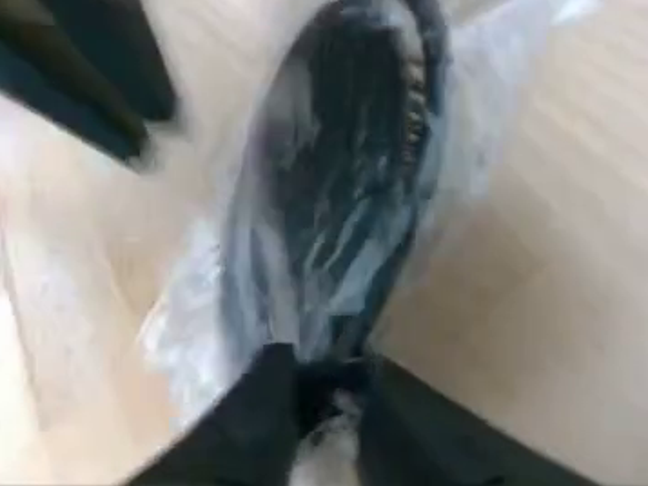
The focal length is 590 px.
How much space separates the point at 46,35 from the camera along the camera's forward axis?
139mm

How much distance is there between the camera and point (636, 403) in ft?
0.34

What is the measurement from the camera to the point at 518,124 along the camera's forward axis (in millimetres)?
135

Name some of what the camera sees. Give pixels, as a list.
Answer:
- clear wrap (333, 345)

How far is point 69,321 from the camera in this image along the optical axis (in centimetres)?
19.4

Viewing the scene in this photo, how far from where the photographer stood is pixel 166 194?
192 millimetres

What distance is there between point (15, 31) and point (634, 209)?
13.9 cm

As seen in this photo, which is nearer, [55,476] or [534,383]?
[534,383]

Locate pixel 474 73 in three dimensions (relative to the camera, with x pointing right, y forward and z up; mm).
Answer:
(35, 146, 40)

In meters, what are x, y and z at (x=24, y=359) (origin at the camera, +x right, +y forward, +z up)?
(-0.109, 0.199, -0.043)

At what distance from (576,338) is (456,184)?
4.3 centimetres

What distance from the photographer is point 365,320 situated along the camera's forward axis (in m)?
0.12

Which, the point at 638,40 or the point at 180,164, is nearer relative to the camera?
the point at 638,40

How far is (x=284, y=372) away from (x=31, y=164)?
215 millimetres

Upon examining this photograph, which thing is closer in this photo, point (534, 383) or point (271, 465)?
point (271, 465)

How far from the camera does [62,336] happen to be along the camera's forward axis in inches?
7.57

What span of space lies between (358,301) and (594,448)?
0.157 ft

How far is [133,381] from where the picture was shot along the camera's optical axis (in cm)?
16.6
